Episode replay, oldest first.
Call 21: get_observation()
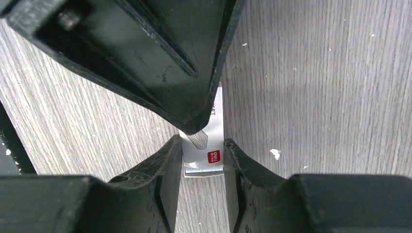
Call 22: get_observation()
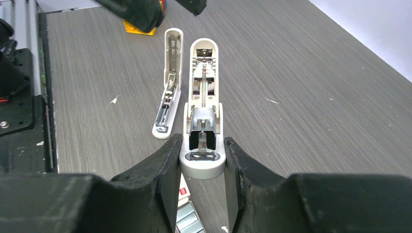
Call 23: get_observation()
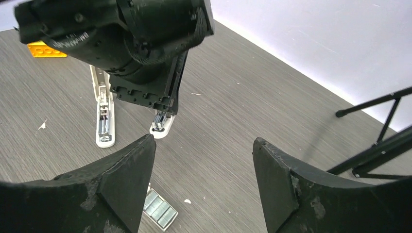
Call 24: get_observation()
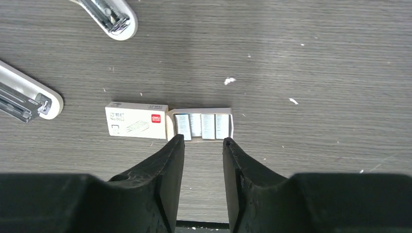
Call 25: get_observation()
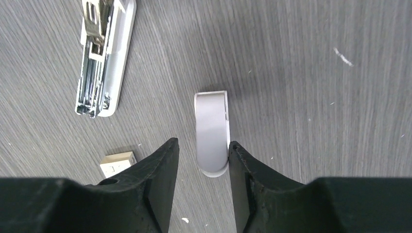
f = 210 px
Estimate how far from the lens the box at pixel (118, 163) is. It's about 20.2 cm away.
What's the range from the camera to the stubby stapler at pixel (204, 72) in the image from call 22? The depth is 16.6 cm.
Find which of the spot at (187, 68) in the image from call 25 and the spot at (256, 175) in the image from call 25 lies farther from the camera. I'd go with the spot at (187, 68) in the image from call 25.
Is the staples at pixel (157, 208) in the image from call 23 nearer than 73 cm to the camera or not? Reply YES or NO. YES
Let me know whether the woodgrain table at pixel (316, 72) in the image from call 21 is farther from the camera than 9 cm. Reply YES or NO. YES
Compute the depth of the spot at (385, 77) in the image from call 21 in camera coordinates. About 13.7 cm.
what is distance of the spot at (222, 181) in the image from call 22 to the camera The spot at (222, 181) in the image from call 22 sits about 31.2 cm away.
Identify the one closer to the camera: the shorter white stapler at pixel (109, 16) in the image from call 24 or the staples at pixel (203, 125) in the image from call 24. Going with the shorter white stapler.
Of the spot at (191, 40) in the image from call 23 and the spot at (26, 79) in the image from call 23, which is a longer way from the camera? The more distant is the spot at (26, 79) in the image from call 23.
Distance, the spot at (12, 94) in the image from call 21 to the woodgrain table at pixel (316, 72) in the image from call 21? My estimate is 20.8 cm.
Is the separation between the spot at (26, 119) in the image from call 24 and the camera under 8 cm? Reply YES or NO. NO
